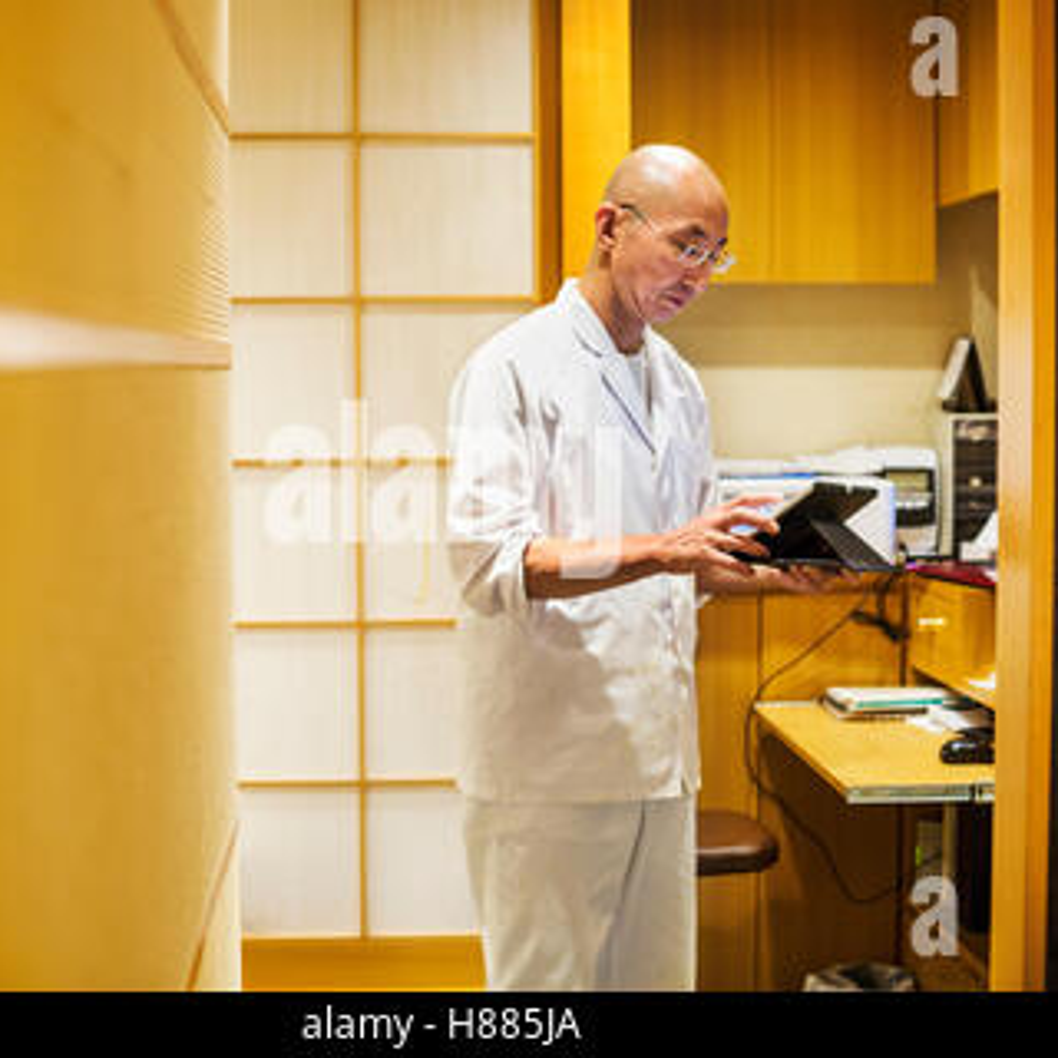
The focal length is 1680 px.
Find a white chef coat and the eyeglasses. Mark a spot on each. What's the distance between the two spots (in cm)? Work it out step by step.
White chef coat: pixel (573, 487), depth ≈ 215.0 cm
Eyeglasses: pixel (689, 246), depth ≈ 214.1 cm
Difference across the image ≈ 34.0 cm
Depth difference = 215.0 − 214.1 = 0.9 cm
Total distance = √(difference across the image² + depth difference²) = √(34.0² + 0.9²) = 34.0 cm
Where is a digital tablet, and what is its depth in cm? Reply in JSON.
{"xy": [821, 530], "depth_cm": 201.6}
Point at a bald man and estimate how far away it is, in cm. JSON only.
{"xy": [593, 596], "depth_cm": 212.3}
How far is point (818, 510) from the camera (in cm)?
204.6
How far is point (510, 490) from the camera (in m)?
2.070
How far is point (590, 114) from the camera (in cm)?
314.0
